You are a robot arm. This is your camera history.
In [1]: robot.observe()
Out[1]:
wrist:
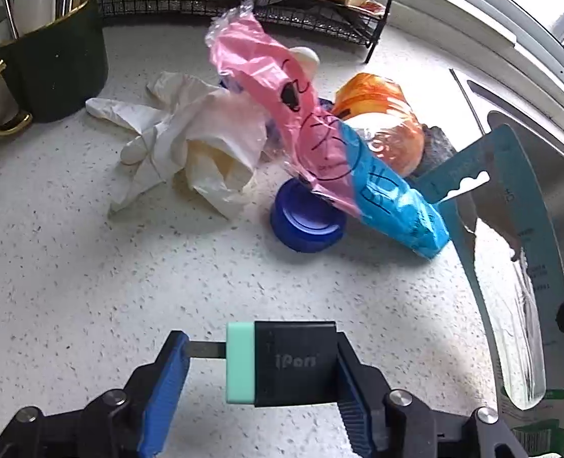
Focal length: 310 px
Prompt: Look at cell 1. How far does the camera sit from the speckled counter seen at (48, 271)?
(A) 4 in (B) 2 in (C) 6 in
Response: (C) 6 in

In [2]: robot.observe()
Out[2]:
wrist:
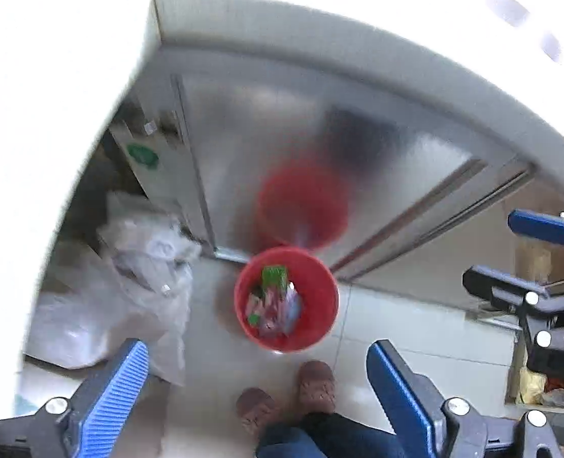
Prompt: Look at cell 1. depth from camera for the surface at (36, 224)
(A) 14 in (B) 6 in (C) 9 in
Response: (B) 6 in

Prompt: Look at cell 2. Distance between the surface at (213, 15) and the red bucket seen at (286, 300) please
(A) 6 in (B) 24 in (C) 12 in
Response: (B) 24 in

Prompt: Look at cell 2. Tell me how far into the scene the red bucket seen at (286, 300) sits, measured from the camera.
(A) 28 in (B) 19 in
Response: (A) 28 in

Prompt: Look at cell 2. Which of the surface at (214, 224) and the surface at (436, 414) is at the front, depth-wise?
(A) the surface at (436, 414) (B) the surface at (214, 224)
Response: (A) the surface at (436, 414)

